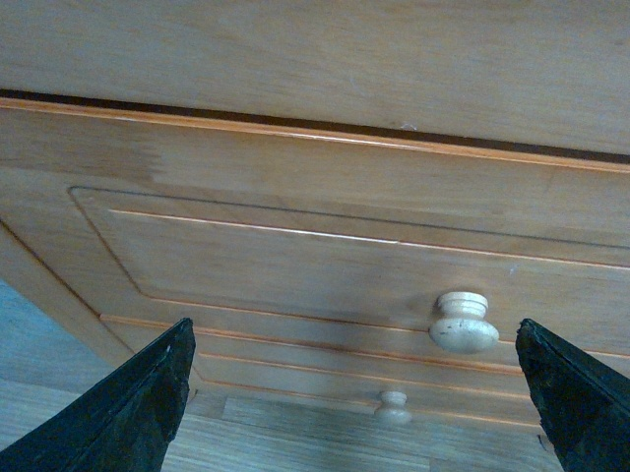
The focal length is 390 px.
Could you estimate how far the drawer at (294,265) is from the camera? Around 14.8 centimeters
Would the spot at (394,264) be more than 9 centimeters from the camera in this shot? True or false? True
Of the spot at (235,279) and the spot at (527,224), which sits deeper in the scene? The spot at (235,279)
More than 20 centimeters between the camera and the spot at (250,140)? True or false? False
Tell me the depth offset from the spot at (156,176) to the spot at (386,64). Around -3.5 centimeters
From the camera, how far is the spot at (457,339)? Around 14.2 centimeters
